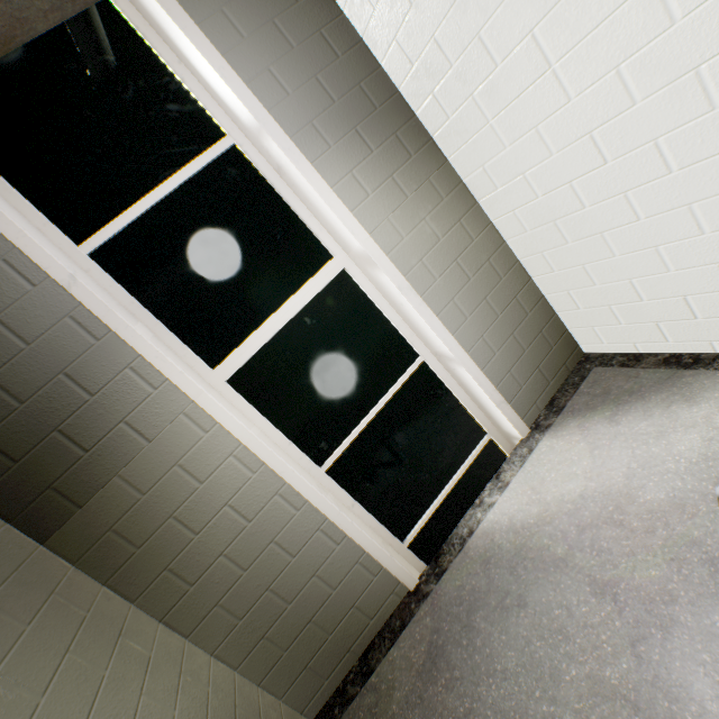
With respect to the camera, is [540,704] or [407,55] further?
[407,55]

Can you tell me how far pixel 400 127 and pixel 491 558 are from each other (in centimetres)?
260

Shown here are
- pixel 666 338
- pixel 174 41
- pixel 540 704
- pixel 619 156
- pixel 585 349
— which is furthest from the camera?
pixel 585 349

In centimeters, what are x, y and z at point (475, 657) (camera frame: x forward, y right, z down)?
(172, 56, 143)

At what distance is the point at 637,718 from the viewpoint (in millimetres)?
1230

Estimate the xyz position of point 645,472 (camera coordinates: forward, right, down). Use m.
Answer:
(1.81, 1.44, 0.57)

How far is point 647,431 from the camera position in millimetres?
1954

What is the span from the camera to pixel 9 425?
1.58m

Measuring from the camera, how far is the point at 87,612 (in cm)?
152

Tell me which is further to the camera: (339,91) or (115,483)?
(339,91)

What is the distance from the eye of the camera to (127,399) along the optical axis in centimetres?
173

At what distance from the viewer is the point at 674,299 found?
1959 millimetres

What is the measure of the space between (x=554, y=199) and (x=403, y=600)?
2.54 metres

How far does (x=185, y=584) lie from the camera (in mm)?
1827

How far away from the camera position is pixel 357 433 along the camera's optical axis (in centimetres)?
231

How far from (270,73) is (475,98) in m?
1.11

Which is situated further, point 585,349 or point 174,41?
point 585,349

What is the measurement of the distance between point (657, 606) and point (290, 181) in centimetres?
263

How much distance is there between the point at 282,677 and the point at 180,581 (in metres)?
0.83

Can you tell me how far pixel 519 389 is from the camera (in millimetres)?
2551

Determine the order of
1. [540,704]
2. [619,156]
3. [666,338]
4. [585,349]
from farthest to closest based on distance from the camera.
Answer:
[585,349], [666,338], [619,156], [540,704]

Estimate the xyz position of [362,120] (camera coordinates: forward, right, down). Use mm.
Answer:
(2115, 17, -1405)

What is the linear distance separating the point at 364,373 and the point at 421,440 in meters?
0.64
